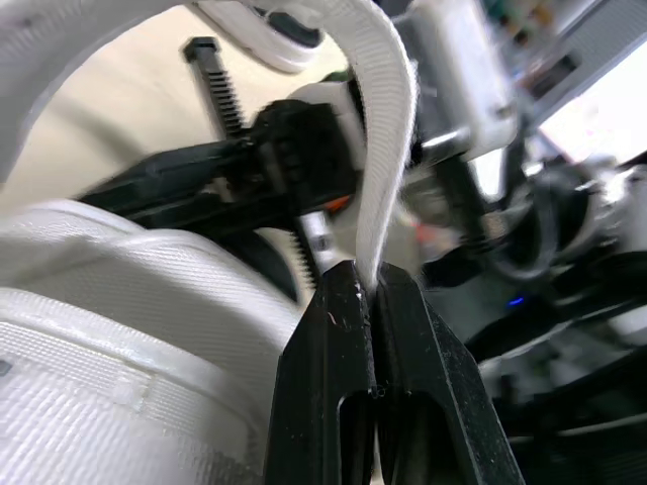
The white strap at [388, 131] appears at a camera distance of 3.0 in.
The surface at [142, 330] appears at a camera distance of 3.6 in.
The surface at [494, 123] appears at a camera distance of 4.2 in.
